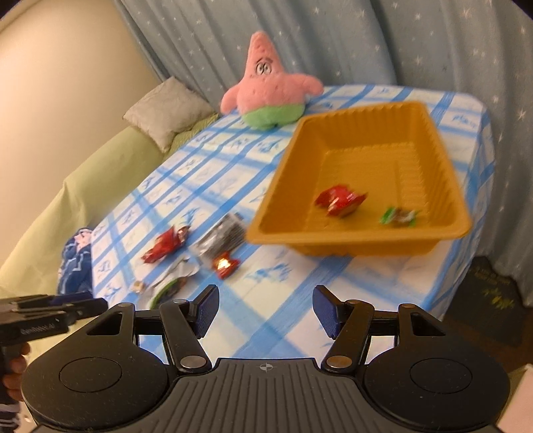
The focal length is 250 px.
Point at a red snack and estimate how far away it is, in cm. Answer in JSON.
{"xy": [341, 202], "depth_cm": 27.9}
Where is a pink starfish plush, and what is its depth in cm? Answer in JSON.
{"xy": [269, 97], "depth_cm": 49.9}
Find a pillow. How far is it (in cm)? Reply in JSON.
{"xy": [171, 109], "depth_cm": 129.0}
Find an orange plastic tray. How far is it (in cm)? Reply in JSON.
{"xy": [385, 151], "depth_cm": 35.5}
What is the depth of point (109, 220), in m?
0.659
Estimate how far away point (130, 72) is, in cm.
132.8
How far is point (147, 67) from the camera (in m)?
1.394
